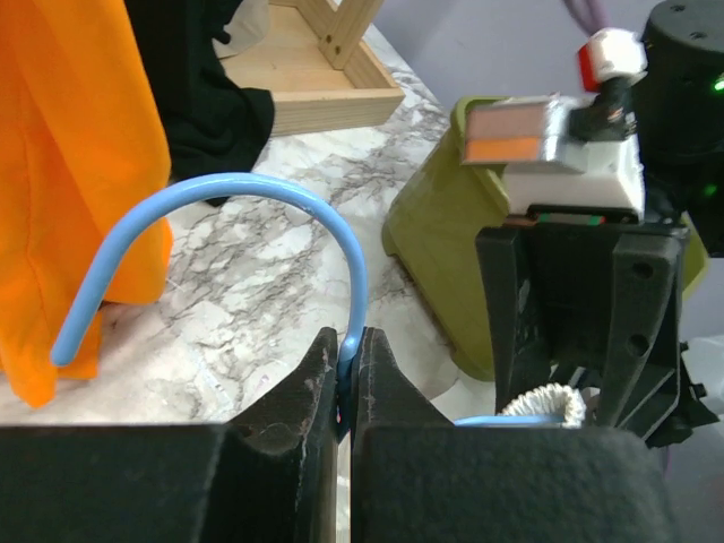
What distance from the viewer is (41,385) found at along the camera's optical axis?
0.25 m

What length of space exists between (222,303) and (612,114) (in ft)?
1.06

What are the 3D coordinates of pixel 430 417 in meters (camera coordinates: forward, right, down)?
(0.080, 0.011, 0.024)

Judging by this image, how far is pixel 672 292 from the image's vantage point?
196 mm

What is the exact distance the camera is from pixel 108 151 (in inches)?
7.93

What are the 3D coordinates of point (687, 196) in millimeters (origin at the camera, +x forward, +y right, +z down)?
(251, 172, -40)

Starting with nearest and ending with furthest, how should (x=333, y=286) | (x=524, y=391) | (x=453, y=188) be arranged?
(x=524, y=391) → (x=453, y=188) → (x=333, y=286)

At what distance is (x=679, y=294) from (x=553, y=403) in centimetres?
7.3

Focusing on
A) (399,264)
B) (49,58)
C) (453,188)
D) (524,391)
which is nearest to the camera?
(49,58)

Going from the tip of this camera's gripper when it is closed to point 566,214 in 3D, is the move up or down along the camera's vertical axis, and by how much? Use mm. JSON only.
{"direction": "up", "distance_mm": 46}

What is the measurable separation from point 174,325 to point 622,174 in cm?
32.1

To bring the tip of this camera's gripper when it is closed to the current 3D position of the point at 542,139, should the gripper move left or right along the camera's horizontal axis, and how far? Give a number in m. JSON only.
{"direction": "right", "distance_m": 0.068}

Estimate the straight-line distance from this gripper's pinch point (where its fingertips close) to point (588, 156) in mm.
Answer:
119

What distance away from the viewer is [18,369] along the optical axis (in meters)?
0.23

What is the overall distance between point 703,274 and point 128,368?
21.02 inches

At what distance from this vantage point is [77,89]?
7.16 inches

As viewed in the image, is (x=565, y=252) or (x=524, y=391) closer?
(x=565, y=252)

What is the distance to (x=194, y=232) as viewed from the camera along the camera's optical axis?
43.0 cm

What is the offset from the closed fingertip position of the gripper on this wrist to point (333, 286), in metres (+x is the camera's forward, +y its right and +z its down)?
(0.333, -0.026, -0.006)

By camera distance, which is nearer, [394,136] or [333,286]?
[333,286]

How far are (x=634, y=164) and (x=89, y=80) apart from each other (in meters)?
0.21

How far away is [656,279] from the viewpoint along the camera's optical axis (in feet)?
0.60

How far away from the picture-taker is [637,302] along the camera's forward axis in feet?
0.63

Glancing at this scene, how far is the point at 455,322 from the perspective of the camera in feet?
1.61

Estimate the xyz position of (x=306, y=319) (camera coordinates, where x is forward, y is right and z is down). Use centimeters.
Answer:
(44.4, -5.0, 4.3)

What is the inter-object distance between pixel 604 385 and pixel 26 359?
0.27 metres

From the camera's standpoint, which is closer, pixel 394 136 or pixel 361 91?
pixel 361 91
